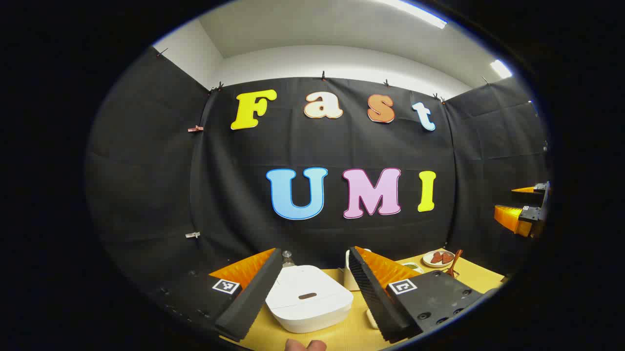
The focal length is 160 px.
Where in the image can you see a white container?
(349, 275)

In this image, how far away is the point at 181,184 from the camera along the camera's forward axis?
26.24 inches

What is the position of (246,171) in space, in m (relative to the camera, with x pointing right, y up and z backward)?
(-0.384, 0.048, -0.830)

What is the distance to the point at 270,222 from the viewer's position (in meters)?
0.82

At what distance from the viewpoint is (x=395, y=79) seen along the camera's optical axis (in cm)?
86.3

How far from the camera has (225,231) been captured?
0.80 meters

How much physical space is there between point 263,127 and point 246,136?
0.390 feet

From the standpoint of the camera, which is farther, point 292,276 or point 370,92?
point 370,92

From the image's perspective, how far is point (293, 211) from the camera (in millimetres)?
823

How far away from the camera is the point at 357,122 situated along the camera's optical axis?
83.6 centimetres

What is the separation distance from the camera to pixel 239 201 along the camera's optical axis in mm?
815

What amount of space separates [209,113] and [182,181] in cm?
56.1

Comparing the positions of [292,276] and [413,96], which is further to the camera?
[413,96]

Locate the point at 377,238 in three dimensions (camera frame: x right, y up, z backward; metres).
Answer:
(0.377, -0.399, -0.807)

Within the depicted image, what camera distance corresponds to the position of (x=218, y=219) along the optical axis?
800 mm

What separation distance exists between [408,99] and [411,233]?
1.03 meters

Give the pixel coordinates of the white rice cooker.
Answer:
(307, 302)

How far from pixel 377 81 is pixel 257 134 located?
37.66 inches
